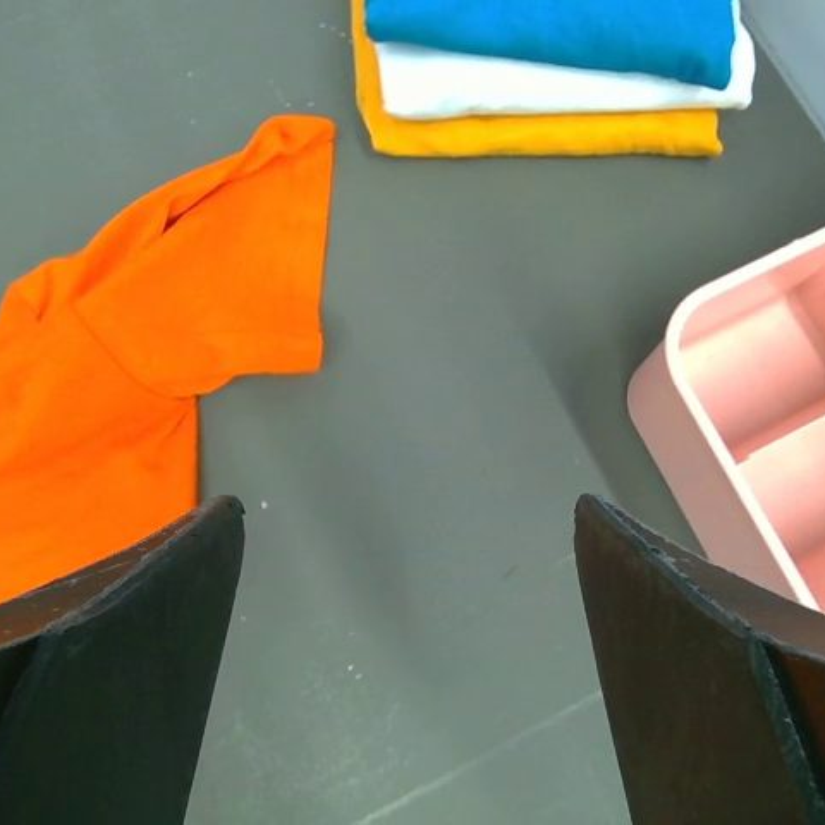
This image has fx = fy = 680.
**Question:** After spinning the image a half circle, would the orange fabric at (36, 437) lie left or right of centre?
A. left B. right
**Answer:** B.

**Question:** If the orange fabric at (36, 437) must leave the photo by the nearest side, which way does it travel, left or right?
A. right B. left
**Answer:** B.

